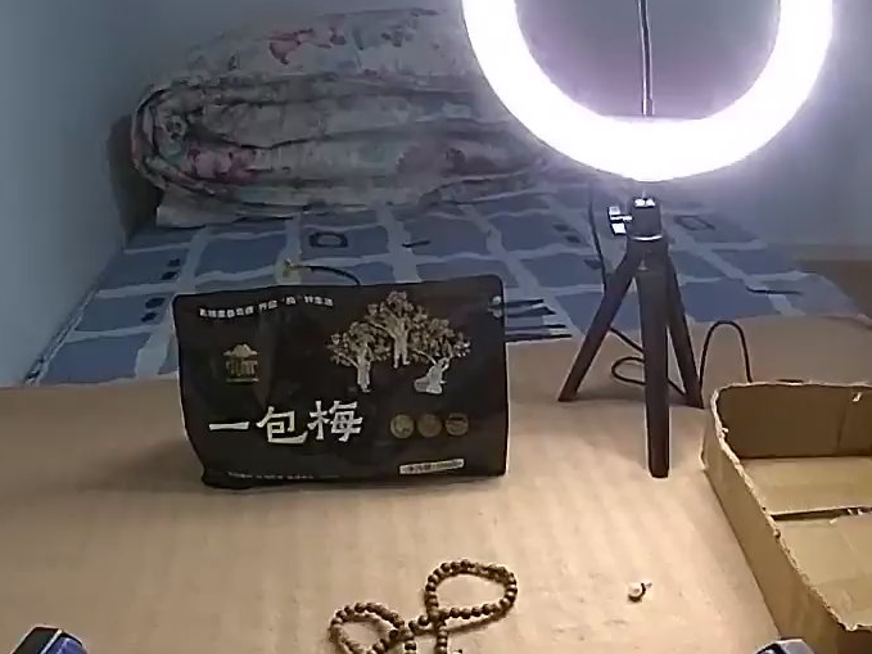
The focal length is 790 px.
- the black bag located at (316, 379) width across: 14.1cm
